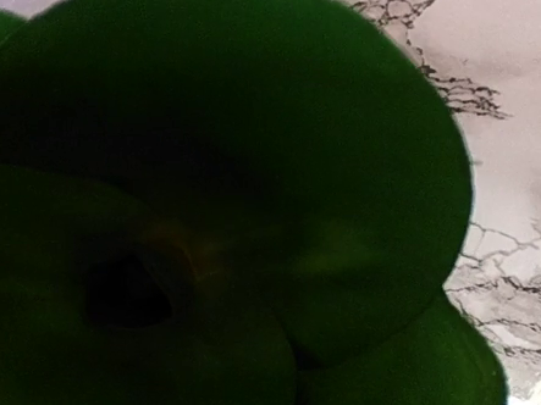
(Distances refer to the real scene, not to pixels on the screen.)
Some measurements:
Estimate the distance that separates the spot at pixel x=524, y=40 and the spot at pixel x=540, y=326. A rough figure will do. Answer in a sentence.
The spot at pixel x=524, y=40 and the spot at pixel x=540, y=326 are 10 centimeters apart.

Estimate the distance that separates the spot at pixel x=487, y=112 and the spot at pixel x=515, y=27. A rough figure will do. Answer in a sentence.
The spot at pixel x=487, y=112 and the spot at pixel x=515, y=27 are 3 centimeters apart.

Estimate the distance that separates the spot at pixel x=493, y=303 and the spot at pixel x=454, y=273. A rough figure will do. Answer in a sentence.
The spot at pixel x=493, y=303 and the spot at pixel x=454, y=273 are 2 centimeters apart.

